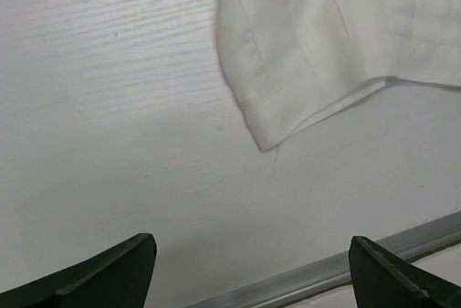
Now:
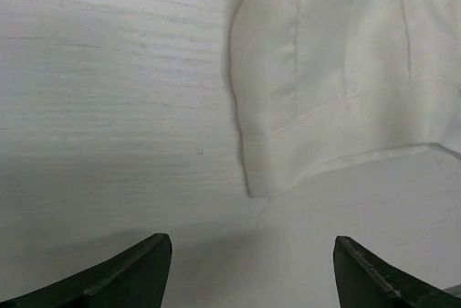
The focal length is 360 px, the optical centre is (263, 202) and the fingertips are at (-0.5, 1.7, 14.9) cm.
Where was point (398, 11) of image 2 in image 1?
out of view
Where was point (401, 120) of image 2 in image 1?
[353, 69]
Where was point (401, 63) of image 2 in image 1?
[340, 30]
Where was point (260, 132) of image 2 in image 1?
[250, 104]
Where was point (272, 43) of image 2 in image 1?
[238, 46]
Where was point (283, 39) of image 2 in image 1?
[245, 41]
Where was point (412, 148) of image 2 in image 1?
[371, 87]
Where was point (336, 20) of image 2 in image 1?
[280, 18]
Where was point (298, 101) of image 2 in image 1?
[271, 77]
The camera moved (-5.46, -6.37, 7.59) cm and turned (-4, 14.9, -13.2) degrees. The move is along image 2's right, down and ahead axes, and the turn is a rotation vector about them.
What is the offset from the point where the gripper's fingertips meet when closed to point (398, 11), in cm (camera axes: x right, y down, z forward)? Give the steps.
Match in image 1: out of view, so can't triangulate
Estimated depth ~ 18.2 cm
Right of the camera ~ 6.9 cm
Down from the camera ~ -9.8 cm
From the fingertips = (right, down, depth) - fingertips = (6.9, -9.8, 18.2) - (-0.5, 1.7, 14.9) = (7.4, -11.5, 3.3) cm
Between the fingers? no
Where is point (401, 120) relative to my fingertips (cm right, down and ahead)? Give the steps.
Match in image 1: (353, 69)
Lens distortion: small
Without the rotation = (353, 69) rotated by (4, -14.9, 13.2) degrees = (290, 59)
Shift in x = 290 - 401 = -111 px
Pixels from centre = 290 - 263 = 27 px
Depth = (focal length * move right - pixels from centre * move ahead) / shift = (360 * (-5.46) - 27 * 7.59) / (-111) = (-1965.6 - 204.93) / (-111) = -2170.53 / (-111) = 19.6 cm
Right of the camera = (x - centre x) * depth / focal length = (401 - 263) * 19.6 / 360 = 7.5 cm
Down from the camera = (y - centre y) * depth / focal length = (120 - 202) * 19.6 / 360 = -4.5 cm
From the fingertips = (right, down, depth) - fingertips = (7.5, -4.5, 19.6) - (-0.5, 1.7, 14.9) = (8.0, -6.2, 4.7) cm
Between the fingers? no
